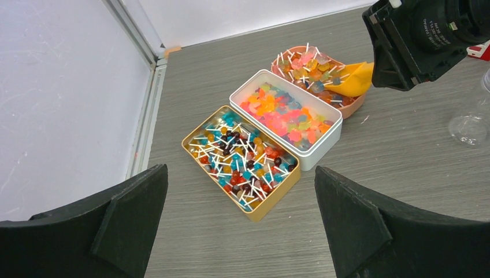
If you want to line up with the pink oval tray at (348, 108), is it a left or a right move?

right

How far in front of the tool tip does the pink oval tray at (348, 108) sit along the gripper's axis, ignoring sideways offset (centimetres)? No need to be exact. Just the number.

23

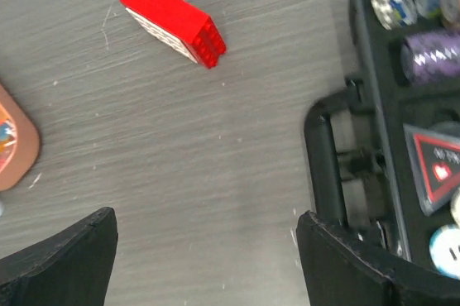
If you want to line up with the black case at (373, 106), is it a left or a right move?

right

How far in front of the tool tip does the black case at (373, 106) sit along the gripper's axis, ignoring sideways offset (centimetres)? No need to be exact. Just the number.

15

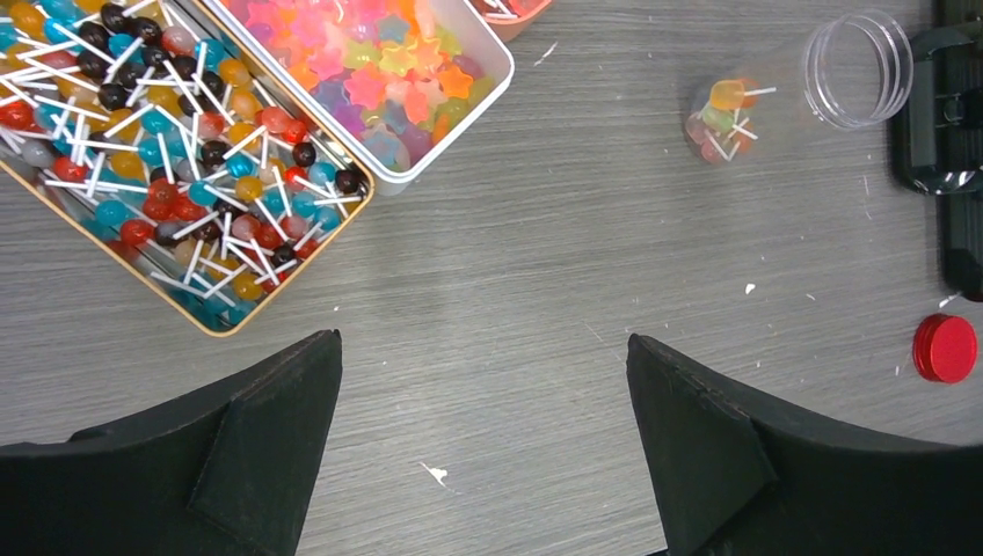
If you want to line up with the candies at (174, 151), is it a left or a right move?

left

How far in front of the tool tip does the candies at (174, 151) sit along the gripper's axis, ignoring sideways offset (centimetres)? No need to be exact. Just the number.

14

